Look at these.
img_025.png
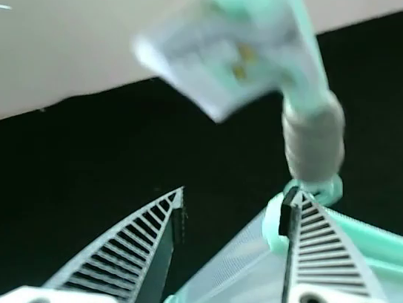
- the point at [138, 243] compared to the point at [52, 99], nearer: the point at [138, 243]
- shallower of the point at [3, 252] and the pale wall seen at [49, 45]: the point at [3, 252]
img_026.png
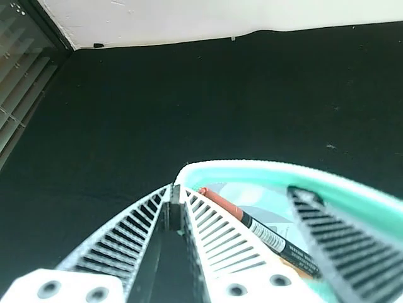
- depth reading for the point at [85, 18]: 57.6 cm
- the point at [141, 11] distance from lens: 53.3 cm
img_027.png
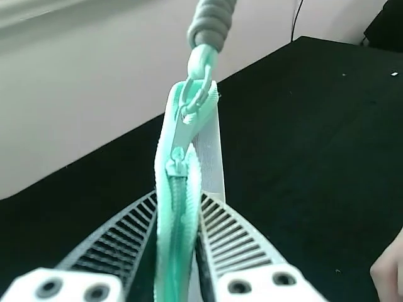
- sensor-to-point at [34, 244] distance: 45.4 cm
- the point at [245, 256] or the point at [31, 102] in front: the point at [245, 256]
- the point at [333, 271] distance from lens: 32.4 cm
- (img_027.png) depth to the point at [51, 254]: 43.0 cm
